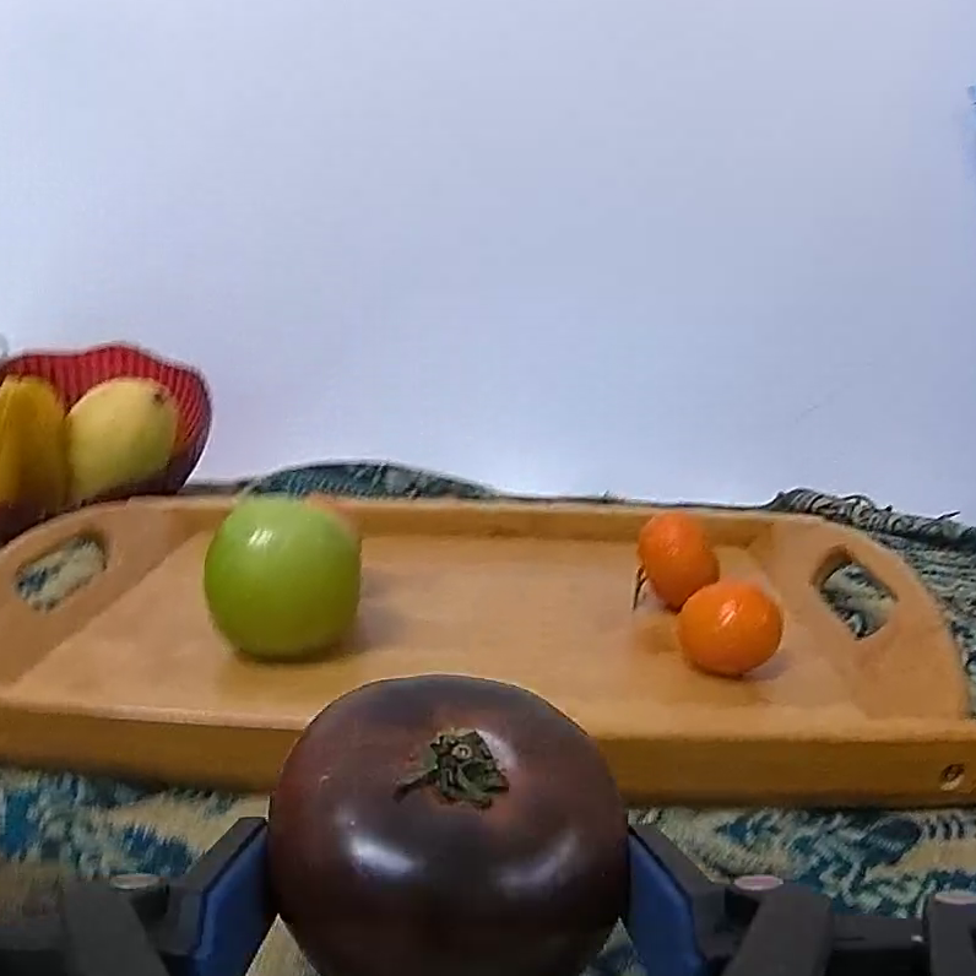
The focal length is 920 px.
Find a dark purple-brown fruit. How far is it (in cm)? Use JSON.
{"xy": [449, 833], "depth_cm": 12.2}
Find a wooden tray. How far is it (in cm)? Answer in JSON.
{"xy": [694, 739], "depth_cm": 24.1}
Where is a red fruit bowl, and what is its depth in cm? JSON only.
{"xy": [190, 407], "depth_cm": 64.4}
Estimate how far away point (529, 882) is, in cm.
12.1
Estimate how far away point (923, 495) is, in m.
0.736
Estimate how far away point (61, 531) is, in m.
0.400
